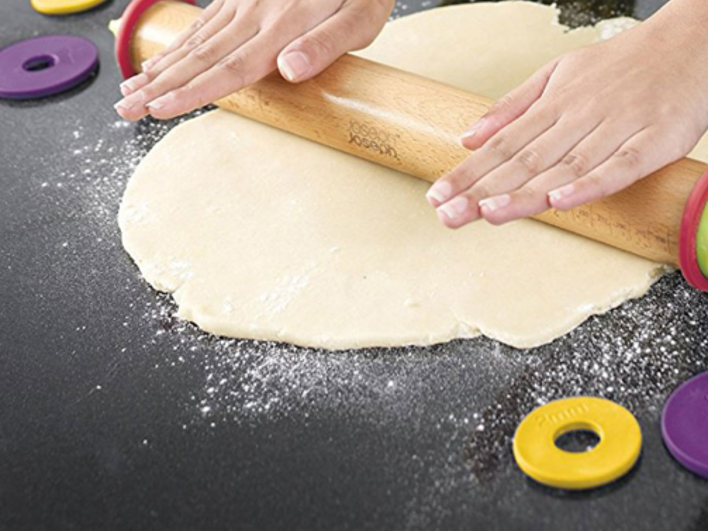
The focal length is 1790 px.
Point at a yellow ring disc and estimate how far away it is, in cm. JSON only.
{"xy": [579, 464], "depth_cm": 71.5}
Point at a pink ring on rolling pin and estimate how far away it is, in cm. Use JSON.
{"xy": [696, 219], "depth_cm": 78.6}
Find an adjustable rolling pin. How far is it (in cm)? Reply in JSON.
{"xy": [431, 148], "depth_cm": 86.8}
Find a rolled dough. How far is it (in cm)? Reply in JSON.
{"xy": [377, 221], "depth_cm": 87.7}
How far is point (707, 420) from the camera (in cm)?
72.9
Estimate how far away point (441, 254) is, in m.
0.850
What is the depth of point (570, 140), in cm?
81.1
